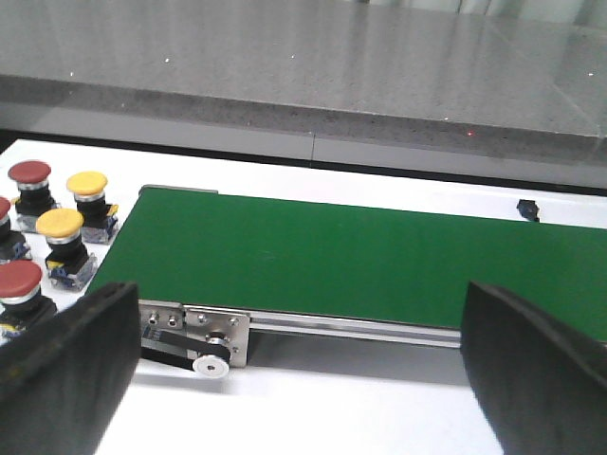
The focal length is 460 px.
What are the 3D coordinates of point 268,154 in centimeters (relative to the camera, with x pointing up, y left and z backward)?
(7.5, 5.0, -66.0)

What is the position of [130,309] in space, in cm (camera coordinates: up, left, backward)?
(-2.1, 3.5, -9.5)

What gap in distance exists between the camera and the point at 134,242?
409mm

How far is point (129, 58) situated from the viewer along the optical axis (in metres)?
0.68

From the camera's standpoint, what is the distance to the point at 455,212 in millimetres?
606

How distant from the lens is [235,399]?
0.37 m

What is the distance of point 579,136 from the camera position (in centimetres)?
60.6

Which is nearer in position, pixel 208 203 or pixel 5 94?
pixel 208 203

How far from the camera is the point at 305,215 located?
1.514ft

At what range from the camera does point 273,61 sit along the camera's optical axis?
0.73 m

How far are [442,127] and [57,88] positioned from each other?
1.655ft

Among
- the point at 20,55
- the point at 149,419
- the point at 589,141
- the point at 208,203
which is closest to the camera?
the point at 149,419

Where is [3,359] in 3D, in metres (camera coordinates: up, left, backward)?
(-0.022, 0.042, -0.066)

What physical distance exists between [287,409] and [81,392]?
0.32 metres

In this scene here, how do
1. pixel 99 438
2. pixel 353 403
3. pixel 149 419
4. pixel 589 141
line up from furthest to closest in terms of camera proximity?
pixel 589 141 → pixel 353 403 → pixel 149 419 → pixel 99 438

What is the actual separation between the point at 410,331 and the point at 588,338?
301 mm

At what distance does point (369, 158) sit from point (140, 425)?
43.8 centimetres

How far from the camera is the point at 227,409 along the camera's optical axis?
0.37m

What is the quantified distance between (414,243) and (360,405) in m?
0.15

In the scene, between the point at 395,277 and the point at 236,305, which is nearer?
the point at 236,305

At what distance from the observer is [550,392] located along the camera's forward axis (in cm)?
7.5

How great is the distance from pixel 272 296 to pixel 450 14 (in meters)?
0.97

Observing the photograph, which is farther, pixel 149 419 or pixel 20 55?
pixel 20 55
